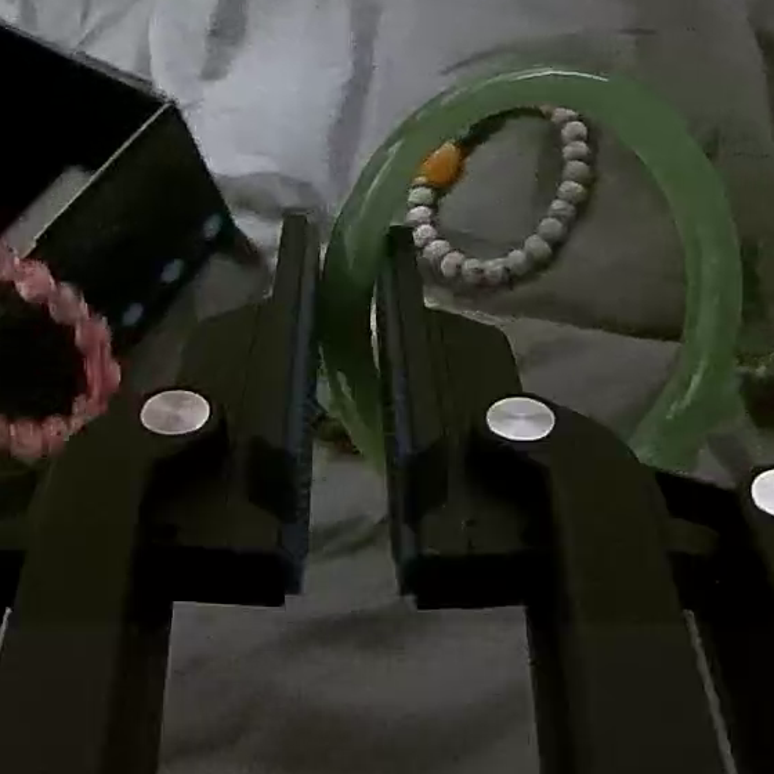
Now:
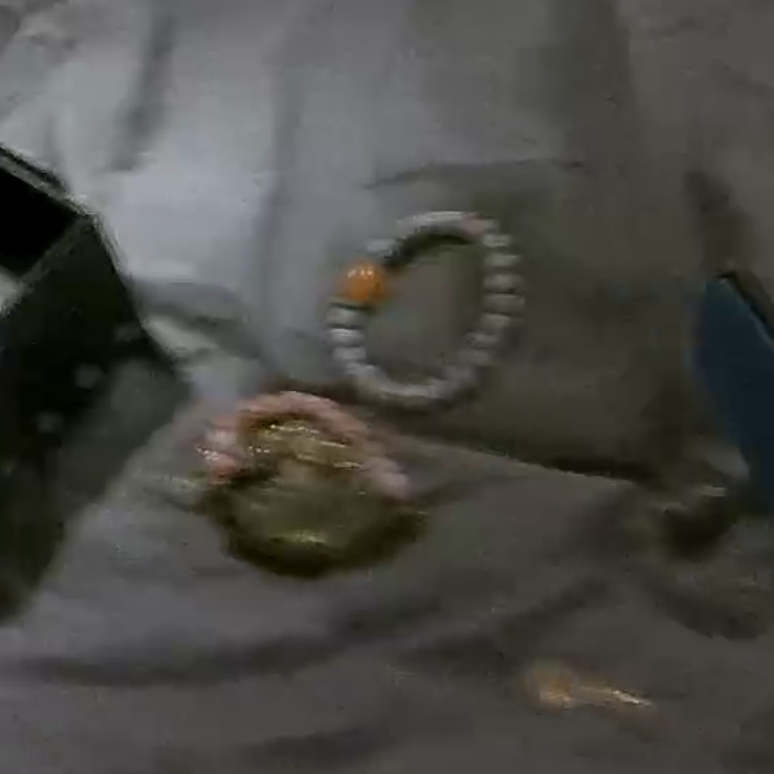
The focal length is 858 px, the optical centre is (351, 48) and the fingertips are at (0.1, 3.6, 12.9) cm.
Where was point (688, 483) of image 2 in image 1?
[771, 345]
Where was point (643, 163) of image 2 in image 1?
[713, 25]
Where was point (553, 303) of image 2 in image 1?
[627, 169]
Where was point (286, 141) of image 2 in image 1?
[363, 35]
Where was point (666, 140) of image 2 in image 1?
[736, 2]
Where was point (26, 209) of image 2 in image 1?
[115, 107]
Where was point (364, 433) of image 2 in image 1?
[441, 309]
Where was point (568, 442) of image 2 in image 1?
[646, 310]
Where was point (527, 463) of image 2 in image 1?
[605, 332]
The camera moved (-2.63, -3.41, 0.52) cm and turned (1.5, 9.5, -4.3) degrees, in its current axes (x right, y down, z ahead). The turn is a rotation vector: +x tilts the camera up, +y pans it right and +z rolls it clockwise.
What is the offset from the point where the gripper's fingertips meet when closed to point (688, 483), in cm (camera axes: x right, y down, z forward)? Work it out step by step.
In image 1: (771, 345)
Lens distortion: too large to triangulate
Estimated depth ≈ 22.2 cm
Right of the camera ≈ 10.3 cm
Down from the camera ≈ 13.2 cm
From the fingertips = (right, down, depth) - fingertips = (10.3, 13.2, 22.2) - (0.1, 3.6, 12.9) = (10.2, 9.6, 9.3) cm
Between the fingers? no
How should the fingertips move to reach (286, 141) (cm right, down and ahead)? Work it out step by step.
In image 1: (363, 35)
Lens distortion: small
Corrected for the turn = (363, 35) rotated by (-1.5, -9.5, 4.3) degrees = (220, 53)
Parallax in y = 53 - 141 = -88 px
Pixels from centre = 53 - 48 = 5 px
Depth = (focal length * move down - pixels from centre * move ahead) / parallax = (858 * (-3.41) - 5 * 0.52) / (-88) = (-2925.78 - 2.6) / (-88) = -2928.38 / (-88) = 33.3 cm
Right of the camera = (x - centre x) * depth / focal length = (286 - 351) * 33.3 / 858 = -2.5 cm
Down from the camera = (y - centre y) * depth / focal length = (141 - 48) * 33.3 / 858 = 3.6 cm
From the fingertips = (right, down, depth) - fingertips = (-2.5, 3.6, 33.3) - (0.1, 3.6, 12.9) = (-2.6, 0.0, 20.4) cm
Between the fingers? no
